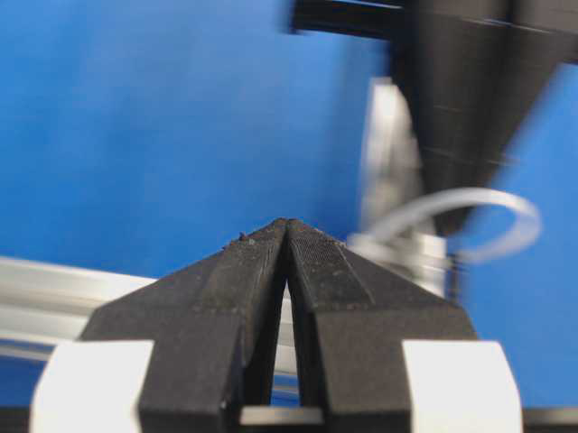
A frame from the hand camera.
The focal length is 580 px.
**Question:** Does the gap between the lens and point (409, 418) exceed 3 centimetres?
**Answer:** yep

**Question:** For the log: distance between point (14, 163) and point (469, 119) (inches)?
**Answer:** about 8.2 inches

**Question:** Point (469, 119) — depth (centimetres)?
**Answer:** about 20.0 centimetres

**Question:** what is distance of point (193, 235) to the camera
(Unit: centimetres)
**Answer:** about 25.9 centimetres

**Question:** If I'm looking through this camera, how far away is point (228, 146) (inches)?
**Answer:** about 11.4 inches

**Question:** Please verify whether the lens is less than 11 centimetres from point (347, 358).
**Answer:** yep

